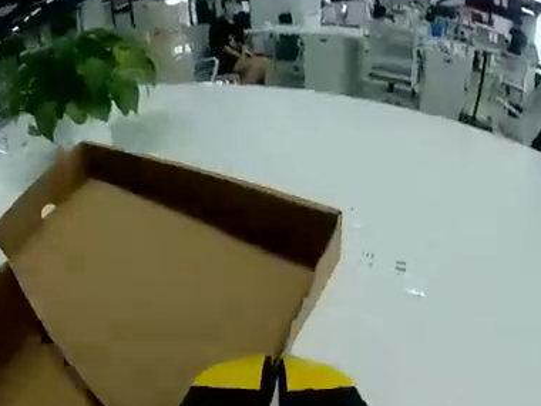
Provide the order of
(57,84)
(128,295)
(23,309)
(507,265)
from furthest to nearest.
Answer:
(57,84), (507,265), (23,309), (128,295)

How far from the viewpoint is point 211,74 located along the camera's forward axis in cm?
255.3

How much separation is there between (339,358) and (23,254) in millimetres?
332

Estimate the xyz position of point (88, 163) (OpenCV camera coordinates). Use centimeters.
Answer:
(-19.5, -4.6, 27.9)

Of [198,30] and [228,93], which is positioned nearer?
[228,93]

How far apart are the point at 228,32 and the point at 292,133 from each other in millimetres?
2413

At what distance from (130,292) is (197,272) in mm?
50

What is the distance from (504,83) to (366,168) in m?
4.51

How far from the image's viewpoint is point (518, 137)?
1.51 meters

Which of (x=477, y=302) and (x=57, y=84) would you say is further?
(x=57, y=84)

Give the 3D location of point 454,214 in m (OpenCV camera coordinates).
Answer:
(0.283, 0.013, 0.400)

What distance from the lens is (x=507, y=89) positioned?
3.15 m

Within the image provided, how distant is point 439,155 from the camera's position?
54.6 centimetres

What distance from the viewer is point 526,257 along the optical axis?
12.45 inches

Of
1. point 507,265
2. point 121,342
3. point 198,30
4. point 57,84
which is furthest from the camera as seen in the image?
point 198,30

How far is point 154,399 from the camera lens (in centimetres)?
12.8

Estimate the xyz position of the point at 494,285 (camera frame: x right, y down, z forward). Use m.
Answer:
(0.281, 0.098, 0.288)

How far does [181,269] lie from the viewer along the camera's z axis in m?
0.18

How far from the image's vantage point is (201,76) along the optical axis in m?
2.62

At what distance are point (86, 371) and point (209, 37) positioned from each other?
293.4 cm

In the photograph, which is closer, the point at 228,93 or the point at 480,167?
the point at 480,167

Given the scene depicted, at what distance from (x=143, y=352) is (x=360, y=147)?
53.1 centimetres

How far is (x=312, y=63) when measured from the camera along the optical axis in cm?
280.1
